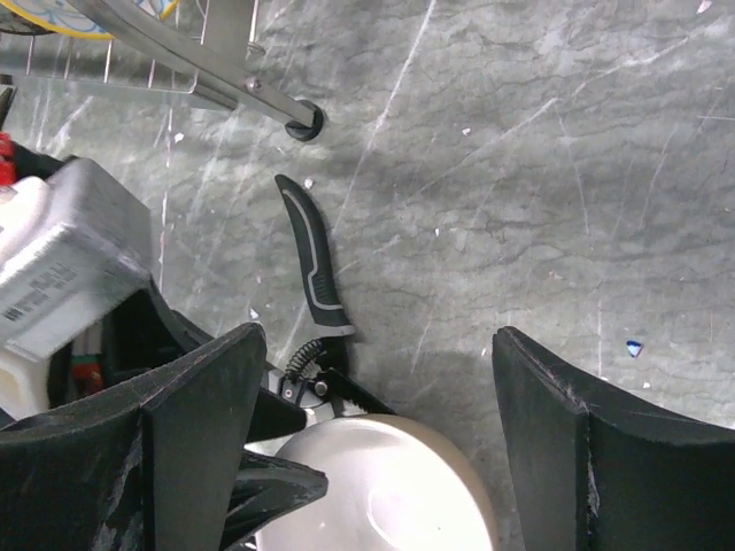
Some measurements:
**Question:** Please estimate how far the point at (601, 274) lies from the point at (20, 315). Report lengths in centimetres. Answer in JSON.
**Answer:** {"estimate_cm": 22.4}

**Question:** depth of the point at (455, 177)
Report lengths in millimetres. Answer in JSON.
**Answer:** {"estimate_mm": 262}

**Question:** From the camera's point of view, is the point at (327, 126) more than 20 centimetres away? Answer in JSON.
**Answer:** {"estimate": true}

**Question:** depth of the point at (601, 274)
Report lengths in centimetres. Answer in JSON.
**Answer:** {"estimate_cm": 23.0}

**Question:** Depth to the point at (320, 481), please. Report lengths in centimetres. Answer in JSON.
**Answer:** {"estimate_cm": 22.9}

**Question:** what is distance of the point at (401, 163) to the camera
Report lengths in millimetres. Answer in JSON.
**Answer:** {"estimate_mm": 276}

